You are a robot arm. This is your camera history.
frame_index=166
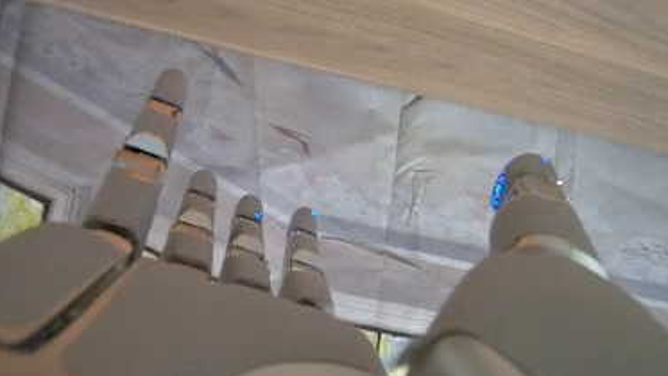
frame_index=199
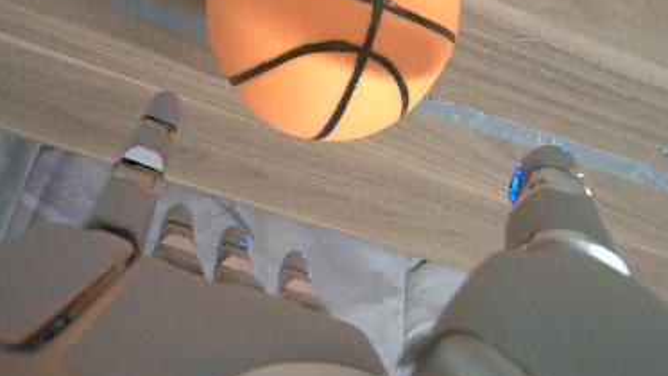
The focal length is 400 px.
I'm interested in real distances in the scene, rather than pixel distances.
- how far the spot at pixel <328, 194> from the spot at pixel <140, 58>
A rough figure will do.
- 0.23 meters
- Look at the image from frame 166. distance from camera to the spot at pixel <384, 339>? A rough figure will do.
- 0.51 meters
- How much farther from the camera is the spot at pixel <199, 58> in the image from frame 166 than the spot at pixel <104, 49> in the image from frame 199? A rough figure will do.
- 0.17 meters
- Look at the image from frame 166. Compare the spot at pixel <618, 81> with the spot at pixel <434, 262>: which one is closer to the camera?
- The spot at pixel <618, 81>
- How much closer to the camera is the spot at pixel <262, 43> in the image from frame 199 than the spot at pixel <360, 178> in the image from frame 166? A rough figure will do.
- 0.37 meters
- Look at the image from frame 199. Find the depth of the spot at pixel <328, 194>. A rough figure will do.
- 0.45 meters
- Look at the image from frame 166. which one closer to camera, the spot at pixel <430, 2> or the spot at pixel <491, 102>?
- The spot at pixel <430, 2>
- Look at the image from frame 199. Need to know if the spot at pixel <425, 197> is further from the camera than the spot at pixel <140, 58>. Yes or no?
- Yes
